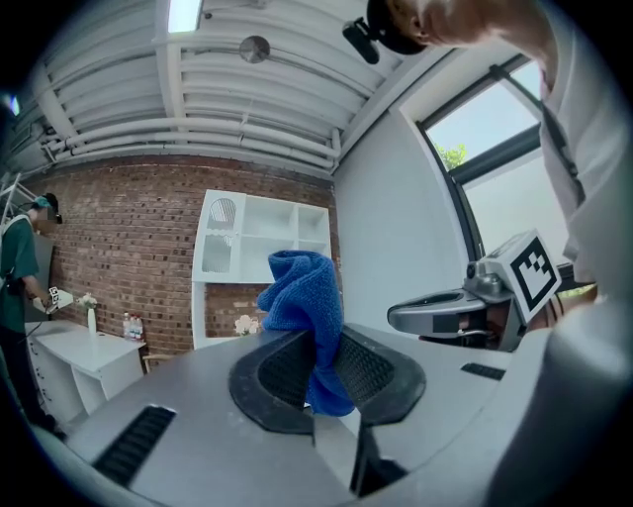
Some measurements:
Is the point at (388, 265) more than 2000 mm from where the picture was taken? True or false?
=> False.
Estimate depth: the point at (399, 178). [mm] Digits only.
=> 1013
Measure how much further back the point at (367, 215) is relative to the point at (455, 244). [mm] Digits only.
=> 646
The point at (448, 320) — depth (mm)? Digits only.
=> 106
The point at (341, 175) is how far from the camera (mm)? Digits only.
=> 1691
